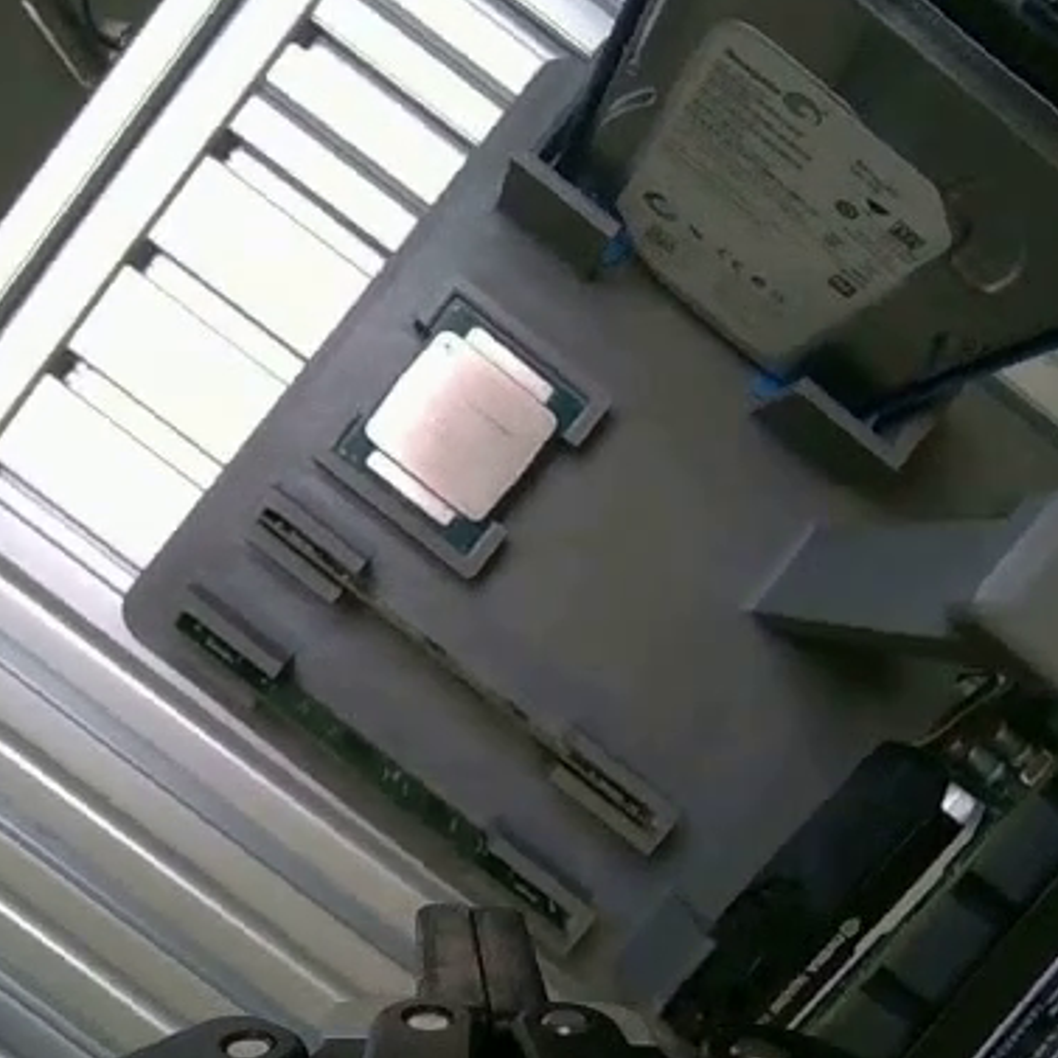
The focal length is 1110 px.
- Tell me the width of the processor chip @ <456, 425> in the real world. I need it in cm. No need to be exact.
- 4 centimeters
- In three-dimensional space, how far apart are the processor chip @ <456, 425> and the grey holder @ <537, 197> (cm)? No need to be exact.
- 6 centimeters
